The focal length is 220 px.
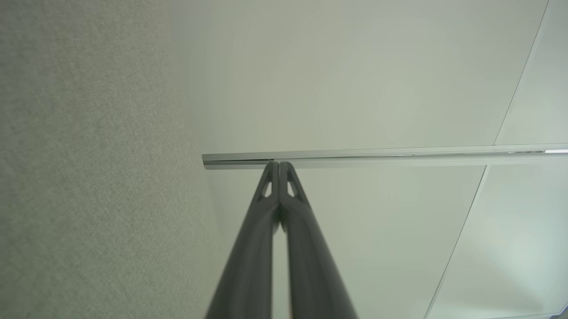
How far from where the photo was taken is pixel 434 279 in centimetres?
97.5

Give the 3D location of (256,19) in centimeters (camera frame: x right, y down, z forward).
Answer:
(-7.5, -37.4, 57.5)

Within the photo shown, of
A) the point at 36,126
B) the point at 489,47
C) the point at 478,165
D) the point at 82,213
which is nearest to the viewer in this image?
the point at 36,126

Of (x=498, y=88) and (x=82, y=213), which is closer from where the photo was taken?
(x=82, y=213)

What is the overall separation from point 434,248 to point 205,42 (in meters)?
1.151

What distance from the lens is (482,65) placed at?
2.006 feet

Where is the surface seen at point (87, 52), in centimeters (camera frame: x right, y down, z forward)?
(-16.2, -8.8, 17.2)

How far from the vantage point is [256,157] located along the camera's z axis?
760mm

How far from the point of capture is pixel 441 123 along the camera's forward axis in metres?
0.691

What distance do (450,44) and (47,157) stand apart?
0.833 metres

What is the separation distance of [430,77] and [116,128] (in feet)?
2.483

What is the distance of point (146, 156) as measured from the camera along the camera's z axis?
24.4 centimetres

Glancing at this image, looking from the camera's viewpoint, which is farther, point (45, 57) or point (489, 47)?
point (489, 47)

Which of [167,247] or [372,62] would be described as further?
[372,62]

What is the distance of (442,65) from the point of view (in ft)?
2.016

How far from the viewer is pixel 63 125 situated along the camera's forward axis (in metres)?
0.152

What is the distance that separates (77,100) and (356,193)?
0.798 m

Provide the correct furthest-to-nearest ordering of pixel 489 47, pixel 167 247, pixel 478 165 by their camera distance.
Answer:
1. pixel 478 165
2. pixel 489 47
3. pixel 167 247

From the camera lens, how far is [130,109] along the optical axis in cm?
22.1

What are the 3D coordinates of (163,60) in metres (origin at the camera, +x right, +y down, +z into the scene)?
(-0.162, -0.132, 0.287)

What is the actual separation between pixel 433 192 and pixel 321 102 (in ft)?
1.794

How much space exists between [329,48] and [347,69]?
8.0 centimetres

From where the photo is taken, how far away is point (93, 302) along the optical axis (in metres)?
0.171
